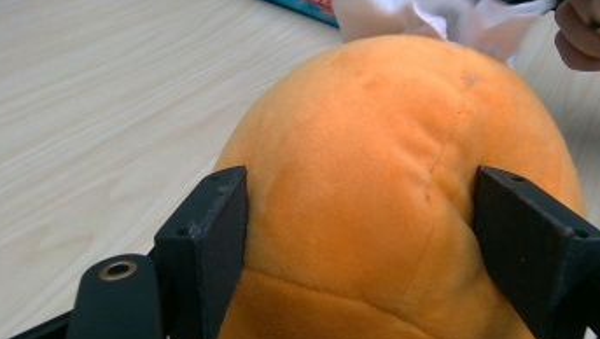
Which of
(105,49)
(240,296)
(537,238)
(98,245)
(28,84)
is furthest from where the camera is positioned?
(105,49)

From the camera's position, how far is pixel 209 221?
7.2 cm

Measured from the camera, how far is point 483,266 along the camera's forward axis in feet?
0.29

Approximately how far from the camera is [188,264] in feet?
0.22

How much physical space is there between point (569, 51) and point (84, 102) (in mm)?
296

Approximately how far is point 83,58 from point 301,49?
16.6cm

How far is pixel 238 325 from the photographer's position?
0.10 meters

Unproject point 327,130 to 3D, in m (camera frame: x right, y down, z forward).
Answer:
(0.007, -0.010, 0.093)

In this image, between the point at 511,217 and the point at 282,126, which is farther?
the point at 282,126

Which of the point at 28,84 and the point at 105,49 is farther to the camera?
the point at 105,49

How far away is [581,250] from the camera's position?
63 mm

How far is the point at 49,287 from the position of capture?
16.7cm

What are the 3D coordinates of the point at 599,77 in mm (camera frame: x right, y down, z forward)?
(246, -76, 293)

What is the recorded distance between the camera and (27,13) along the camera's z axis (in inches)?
13.62

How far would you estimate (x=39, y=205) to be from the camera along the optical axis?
0.646 ft

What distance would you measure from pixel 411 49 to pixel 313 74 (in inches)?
1.11

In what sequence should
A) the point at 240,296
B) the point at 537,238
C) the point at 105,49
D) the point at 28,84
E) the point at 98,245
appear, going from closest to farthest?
the point at 537,238 → the point at 240,296 → the point at 98,245 → the point at 28,84 → the point at 105,49

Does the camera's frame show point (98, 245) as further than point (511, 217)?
Yes

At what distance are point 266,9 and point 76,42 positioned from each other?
16.3 centimetres

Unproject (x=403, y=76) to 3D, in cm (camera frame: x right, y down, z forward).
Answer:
(2.7, -2.4, 9.6)

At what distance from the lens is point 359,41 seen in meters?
0.12

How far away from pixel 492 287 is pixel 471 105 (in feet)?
0.15

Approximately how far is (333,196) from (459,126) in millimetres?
37
